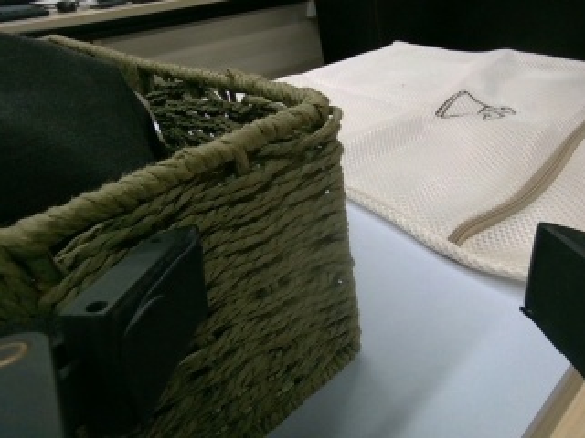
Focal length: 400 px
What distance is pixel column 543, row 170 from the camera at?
0.28 m.
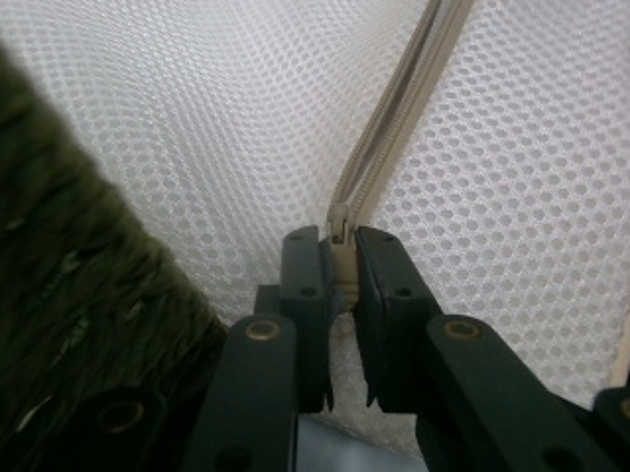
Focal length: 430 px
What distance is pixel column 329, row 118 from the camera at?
0.14 m.
